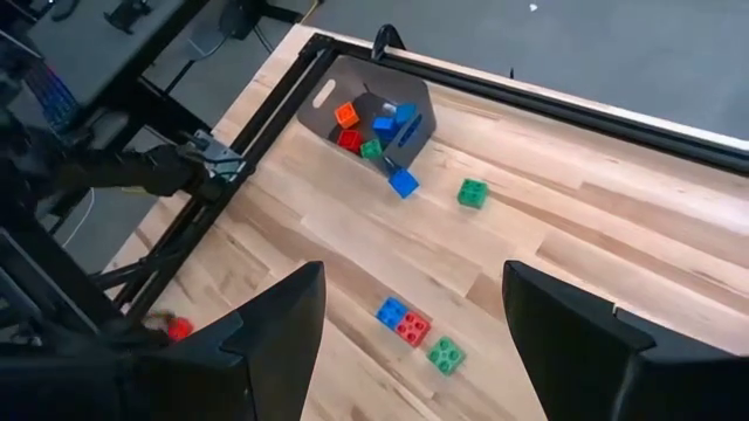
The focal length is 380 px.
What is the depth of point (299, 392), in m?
0.083
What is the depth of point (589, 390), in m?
0.069
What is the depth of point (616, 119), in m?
0.481
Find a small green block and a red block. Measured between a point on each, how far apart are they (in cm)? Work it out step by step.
Small green block: at (446, 354), depth ≈ 44.3 cm
Red block: at (414, 326), depth ≈ 47.5 cm
Gap in the image plane ≈ 4.1 cm
Depth gap = 47.5 - 44.3 = 3.2 cm
Distance = √(gap in the image plane² + depth gap²) = √(4.1² + 3.2²) = 5.2 cm
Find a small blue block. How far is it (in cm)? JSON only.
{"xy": [391, 313], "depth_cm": 48.9}
